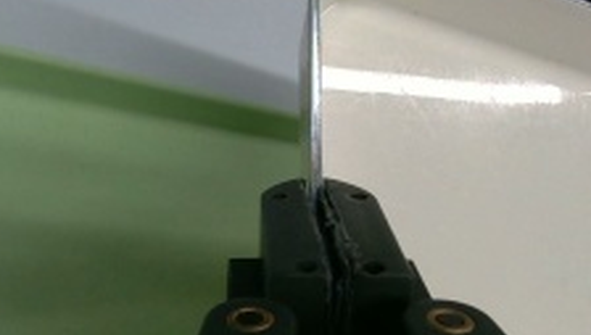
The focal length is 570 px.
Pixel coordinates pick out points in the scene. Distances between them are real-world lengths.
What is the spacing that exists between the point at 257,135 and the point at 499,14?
0.331 feet

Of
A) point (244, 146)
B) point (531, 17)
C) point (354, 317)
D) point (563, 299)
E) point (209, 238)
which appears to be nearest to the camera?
point (354, 317)

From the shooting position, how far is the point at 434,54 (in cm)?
16.6

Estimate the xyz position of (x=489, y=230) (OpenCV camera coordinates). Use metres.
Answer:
(0.048, 0.016, 0.145)

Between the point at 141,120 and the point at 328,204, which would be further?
the point at 141,120

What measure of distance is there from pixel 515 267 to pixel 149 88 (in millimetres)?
127

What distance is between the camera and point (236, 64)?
253 millimetres

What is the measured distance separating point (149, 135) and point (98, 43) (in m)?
0.043

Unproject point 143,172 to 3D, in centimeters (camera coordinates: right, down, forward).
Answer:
(-5.1, 0.2, 18.9)

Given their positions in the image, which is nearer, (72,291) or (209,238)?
(72,291)

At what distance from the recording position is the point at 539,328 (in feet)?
0.457

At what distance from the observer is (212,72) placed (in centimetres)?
24.1

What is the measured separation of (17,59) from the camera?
0.165 meters

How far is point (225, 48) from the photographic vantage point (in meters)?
0.253

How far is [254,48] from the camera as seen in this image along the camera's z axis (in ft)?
0.875

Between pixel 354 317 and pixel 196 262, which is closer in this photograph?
pixel 354 317

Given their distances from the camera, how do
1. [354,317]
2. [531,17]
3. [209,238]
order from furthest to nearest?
[209,238], [531,17], [354,317]

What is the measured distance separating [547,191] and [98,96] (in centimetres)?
13.9

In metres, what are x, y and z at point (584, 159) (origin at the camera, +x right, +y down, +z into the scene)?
(0.084, -0.002, 0.171)

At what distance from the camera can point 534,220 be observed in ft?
0.500

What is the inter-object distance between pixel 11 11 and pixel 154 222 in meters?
0.087

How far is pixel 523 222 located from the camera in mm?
151

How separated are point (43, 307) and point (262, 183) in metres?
0.097
